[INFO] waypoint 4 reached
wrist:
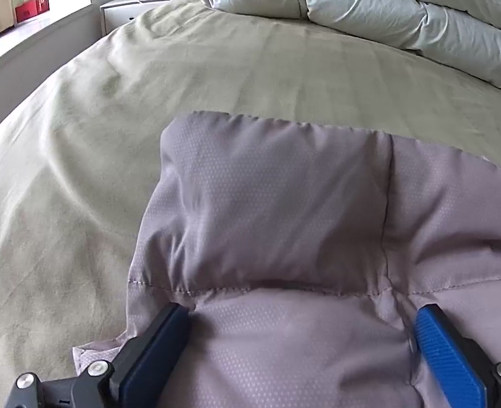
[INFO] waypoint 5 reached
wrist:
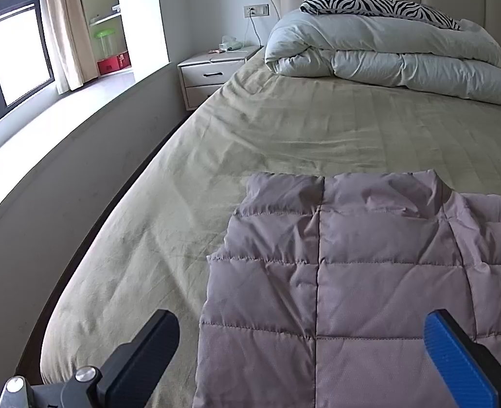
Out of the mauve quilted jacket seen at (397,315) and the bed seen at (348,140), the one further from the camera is the bed.
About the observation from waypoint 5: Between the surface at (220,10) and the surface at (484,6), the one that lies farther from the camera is the surface at (220,10).
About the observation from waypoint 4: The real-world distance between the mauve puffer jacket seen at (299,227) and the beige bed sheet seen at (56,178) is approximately 7 in.
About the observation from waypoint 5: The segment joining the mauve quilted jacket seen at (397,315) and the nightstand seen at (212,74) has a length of 71 in.
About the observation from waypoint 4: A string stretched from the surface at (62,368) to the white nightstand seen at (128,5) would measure 59 in.
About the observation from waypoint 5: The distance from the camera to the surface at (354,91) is 33 in.
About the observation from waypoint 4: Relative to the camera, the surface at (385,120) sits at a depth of 11 in.
